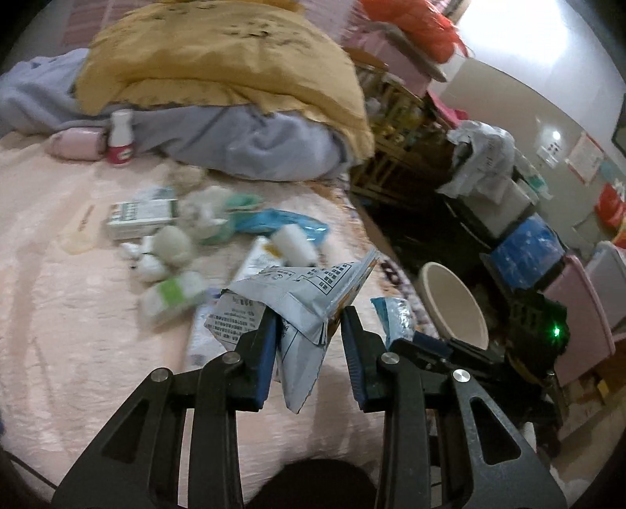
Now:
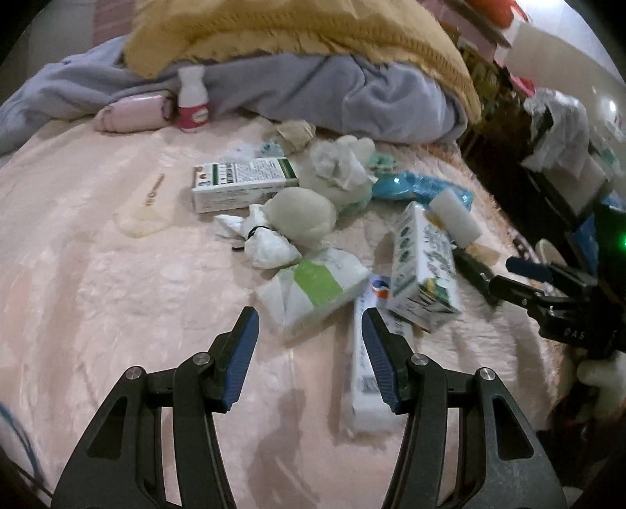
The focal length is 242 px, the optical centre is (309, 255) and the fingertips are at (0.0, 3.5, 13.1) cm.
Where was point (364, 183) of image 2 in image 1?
[211, 225]
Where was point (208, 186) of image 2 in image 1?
[118, 221]
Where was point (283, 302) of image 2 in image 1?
[152, 305]
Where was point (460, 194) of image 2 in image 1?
[314, 227]
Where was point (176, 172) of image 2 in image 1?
[102, 205]
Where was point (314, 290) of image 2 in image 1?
[168, 298]
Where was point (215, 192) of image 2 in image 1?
[122, 226]
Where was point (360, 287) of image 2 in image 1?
[198, 298]
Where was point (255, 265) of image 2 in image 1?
[140, 279]
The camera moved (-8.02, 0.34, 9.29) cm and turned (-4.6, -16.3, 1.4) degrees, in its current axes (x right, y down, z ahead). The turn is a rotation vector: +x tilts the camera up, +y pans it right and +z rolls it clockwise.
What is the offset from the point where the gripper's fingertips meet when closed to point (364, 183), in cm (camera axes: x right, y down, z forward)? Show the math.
In image 1: (211, 225)
Lens distortion: too large to triangulate
Depth: about 18.3 cm
Right of the camera: about 4.4 cm
Down from the camera: about -5.8 cm
From the fingertips = (right, down, depth) - fingertips = (4.4, -5.8, 18.3) - (0.0, 3.5, 13.1) = (4.4, -9.3, 5.2) cm
Between the fingers? no
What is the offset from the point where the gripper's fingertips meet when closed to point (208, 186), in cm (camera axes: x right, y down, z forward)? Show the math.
In image 1: (118, 221)
Lens distortion: large, but it mostly cancels out here
With the camera's turn undone = (118, 221) rotated by (4.6, 16.3, -1.4) degrees = (209, 211)
Disparity in y = 211 - 186 = 25 px
Pixels from centre = 211 - 255 = -44 px
Depth = (focal length * move down - pixels from centre * move ahead) / disparity = (242 * 0.34 - (-44) * 9.29) / 25 = (82.28 - (-408.76)) / 25 = 491.04 / 25 = 19.6 cm
Right of the camera: about -9.1 cm
Down from the camera: about -6.2 cm
From the fingertips = (right, down, depth) - fingertips = (-9.1, -6.2, 19.6) - (0.0, 3.5, 13.1) = (-9.1, -9.7, 6.5) cm
Between the fingers? no
